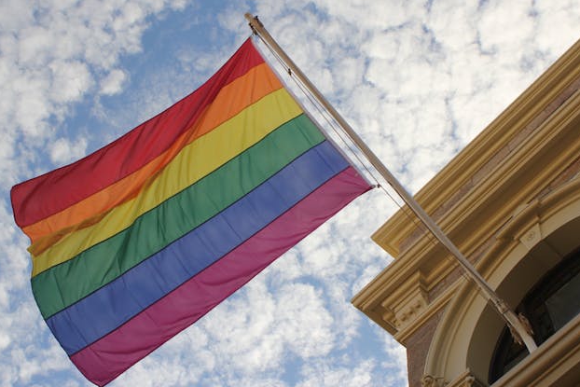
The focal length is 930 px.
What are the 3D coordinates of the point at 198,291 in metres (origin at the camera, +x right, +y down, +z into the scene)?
(-1.06, 1.13, 10.75)

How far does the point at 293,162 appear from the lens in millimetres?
11014

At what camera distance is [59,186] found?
1265 cm

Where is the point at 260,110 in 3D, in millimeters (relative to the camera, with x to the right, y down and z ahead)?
(-371, -1048, 11697)

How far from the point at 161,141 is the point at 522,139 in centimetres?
498

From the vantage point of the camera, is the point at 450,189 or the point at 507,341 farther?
the point at 450,189

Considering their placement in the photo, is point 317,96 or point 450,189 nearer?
point 317,96

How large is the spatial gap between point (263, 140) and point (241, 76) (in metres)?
1.17

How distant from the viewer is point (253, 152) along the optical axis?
11411 millimetres

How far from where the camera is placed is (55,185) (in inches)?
500

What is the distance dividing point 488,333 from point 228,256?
10.7 feet

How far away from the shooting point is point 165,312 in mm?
10880

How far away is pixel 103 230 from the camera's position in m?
11.9

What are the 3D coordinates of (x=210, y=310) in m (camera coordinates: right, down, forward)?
(-0.92, 1.34, 10.66)

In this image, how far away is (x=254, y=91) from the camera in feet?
39.1

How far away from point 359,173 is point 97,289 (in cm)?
356

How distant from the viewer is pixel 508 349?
36.2 feet

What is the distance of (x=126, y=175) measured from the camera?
12210 millimetres

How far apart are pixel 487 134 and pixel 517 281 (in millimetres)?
2799

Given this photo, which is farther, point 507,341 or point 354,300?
point 354,300

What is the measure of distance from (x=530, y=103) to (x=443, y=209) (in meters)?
1.95
